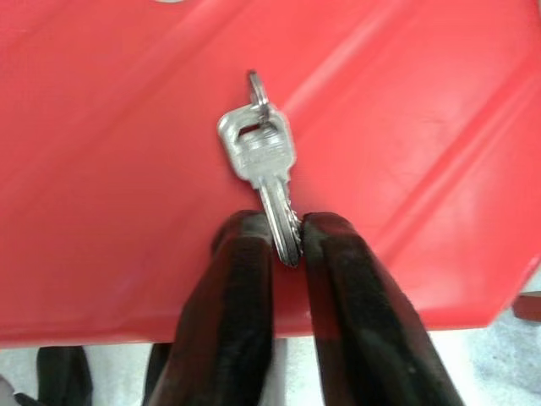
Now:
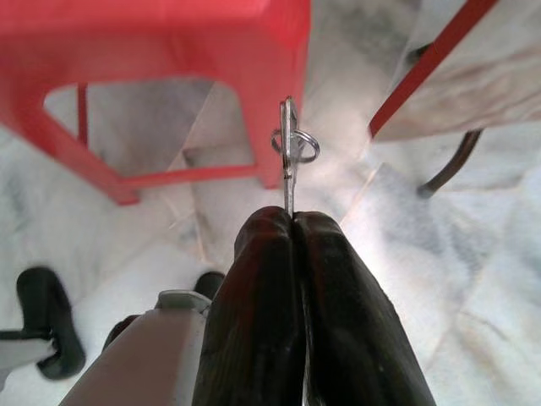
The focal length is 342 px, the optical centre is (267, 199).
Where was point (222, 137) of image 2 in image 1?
hidden
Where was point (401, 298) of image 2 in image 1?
out of view
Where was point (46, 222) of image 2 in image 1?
hidden
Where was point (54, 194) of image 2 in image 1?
hidden
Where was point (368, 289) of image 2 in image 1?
on the gripper
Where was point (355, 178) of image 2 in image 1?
hidden
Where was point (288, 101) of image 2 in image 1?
moved
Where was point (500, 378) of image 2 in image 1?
out of view
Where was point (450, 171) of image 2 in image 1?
out of view
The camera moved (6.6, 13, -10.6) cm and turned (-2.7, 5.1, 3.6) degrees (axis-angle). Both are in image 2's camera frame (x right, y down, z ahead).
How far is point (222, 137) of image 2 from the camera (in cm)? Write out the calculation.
In image 1: hidden, so can't triangulate
Depth ≈ 62.8 cm
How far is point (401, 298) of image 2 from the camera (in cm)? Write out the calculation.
In image 1: out of view, so can't triangulate
Depth ≈ 61.4 cm
